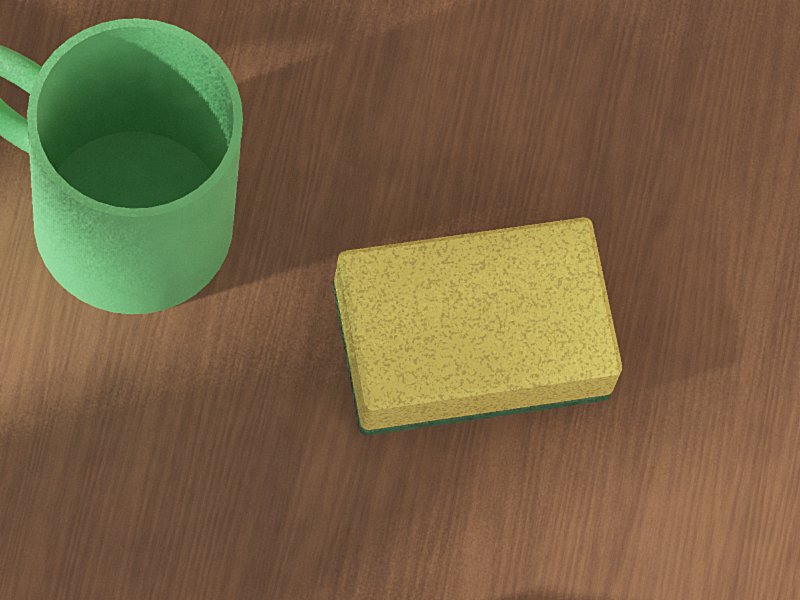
**Question:** Compute the depth of the sponge located at (476, 326) in camera coordinates. Don't use digits.
**Answer:** Four feet.

**Question:** Range to the point at (411, 337)? Don't use digits.
**Answer:** Four feet.

**Question:** Find the distance between the point at (509, 261) and the camera. Don't use digits.
**Answer:** Four feet.

**Question:** Where along the depth axis is the point at (617, 207), counting from the camera? Don't use digits.
**Answer:** Four feet.

**Question:** From the viewpoint of this shot, is the point at (585, 455) under 9.2 feet away?
**Answer:** Yes.

**Question:** Depth of the point at (560, 294) from the viewer? Don't use digits.
**Answer:** Four feet.

**Question:** What's the camera depth reading for the point at (591, 573)? Don't use digits.
**Answer:** Four feet.

**Question:** Find the depth of the point at (163, 319). Don't use digits.
**Answer:** Four feet.

